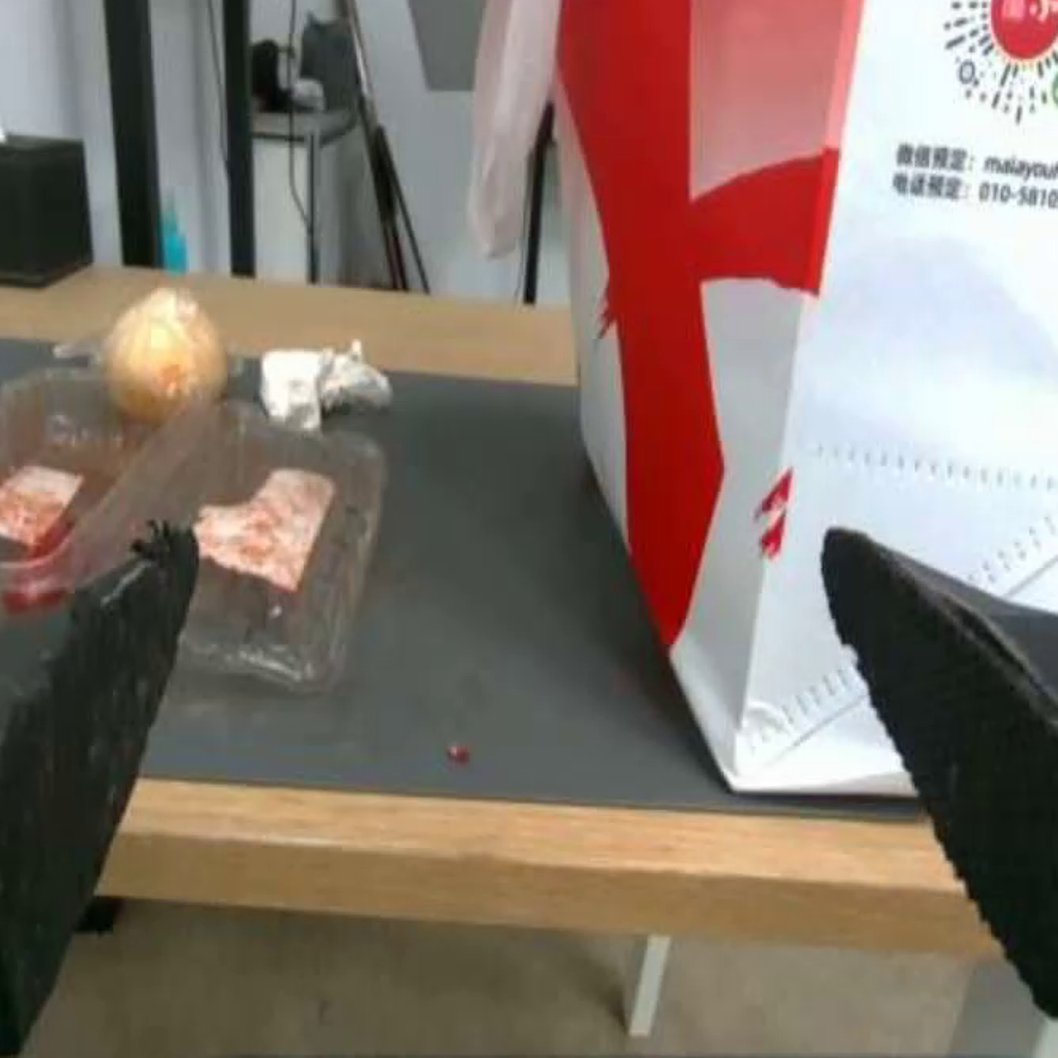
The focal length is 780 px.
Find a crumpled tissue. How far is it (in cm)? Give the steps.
Position in the image: (323, 382)
Edge pixels: (257, 394), (387, 379)
Apparent size = sqrt((387 - 257)^2 + (394 - 379)^2) = 131 px
True size: about 8.7 cm
Depth = focal length * true size / apparent size = 780 * 8.7 / 131 = 51.8 cm
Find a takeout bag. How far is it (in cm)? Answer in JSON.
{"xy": [904, 350], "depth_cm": 22.3}
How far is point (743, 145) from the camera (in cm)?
23.2
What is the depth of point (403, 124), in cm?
301.7
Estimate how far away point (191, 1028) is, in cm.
100.4
